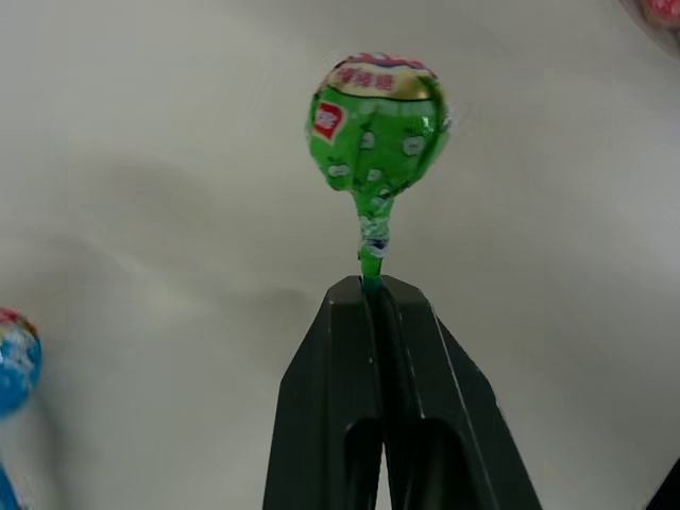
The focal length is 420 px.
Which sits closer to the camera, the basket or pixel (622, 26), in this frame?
no basket visible
